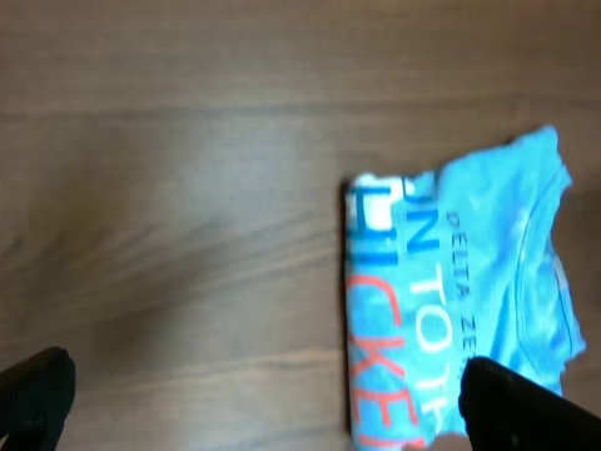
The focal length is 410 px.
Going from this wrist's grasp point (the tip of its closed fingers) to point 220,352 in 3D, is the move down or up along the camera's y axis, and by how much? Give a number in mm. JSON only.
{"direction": "down", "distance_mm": 72}

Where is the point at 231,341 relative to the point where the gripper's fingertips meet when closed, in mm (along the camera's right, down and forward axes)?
(-50, 63, 242)

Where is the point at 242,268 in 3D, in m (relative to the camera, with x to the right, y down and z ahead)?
(-0.049, 0.036, 0.336)

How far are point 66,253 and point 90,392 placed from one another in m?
0.111

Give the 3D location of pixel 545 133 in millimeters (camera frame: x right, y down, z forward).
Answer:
(234, -88, 405)

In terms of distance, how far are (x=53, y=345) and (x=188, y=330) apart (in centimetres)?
10.2

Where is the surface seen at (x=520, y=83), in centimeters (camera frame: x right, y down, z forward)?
(21.1, -13.7, 40.5)

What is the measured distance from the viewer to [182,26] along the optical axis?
310 mm

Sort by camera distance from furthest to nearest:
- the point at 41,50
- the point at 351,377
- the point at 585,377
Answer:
the point at 585,377, the point at 351,377, the point at 41,50

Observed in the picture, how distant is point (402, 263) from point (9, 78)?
32.9 centimetres

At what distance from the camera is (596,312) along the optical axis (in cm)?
45.2

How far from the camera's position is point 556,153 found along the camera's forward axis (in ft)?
1.341

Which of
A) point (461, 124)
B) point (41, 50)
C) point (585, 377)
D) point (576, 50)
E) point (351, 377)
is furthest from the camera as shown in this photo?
point (585, 377)

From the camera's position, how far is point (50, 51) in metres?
0.283

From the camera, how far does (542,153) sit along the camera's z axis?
39.9cm

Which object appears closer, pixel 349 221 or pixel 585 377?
pixel 349 221

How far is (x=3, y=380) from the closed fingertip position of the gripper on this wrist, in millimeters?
53

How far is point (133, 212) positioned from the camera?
307 millimetres

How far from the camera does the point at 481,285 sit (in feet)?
1.198

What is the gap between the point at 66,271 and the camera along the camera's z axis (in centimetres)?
29.5

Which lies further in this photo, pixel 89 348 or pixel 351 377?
pixel 351 377

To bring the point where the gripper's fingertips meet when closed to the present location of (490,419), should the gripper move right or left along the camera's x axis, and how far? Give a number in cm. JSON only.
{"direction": "right", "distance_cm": 4.7}

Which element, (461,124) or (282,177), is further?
(461,124)

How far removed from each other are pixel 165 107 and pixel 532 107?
1.137ft

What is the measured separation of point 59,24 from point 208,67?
0.364ft

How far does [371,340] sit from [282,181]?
0.490ft

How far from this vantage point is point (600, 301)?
453mm
